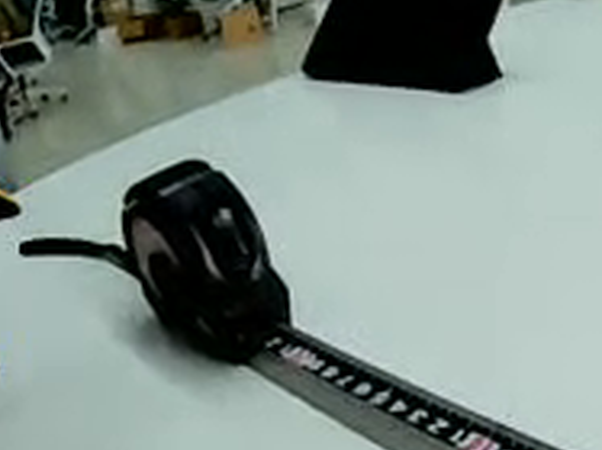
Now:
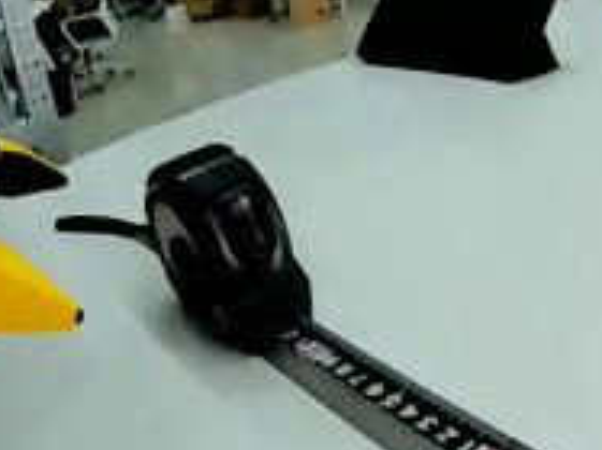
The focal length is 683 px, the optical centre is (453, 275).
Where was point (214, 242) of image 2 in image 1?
[197, 255]
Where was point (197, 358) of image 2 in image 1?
[178, 369]
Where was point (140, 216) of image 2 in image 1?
[113, 235]
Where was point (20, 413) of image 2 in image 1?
[6, 432]
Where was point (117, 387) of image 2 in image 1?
[102, 401]
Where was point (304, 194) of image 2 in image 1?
[266, 206]
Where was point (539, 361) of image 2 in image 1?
[512, 352]
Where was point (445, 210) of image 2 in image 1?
[407, 216]
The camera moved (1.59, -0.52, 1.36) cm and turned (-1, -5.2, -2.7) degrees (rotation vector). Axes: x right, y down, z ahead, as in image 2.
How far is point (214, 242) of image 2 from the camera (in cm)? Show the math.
Match in image 1: (197, 255)
Lens distortion: too large to triangulate
Estimated depth: about 28.1 cm
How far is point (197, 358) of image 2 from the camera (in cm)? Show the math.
Match in image 1: (178, 369)
Lens distortion: too large to triangulate
Estimated depth: about 30.2 cm
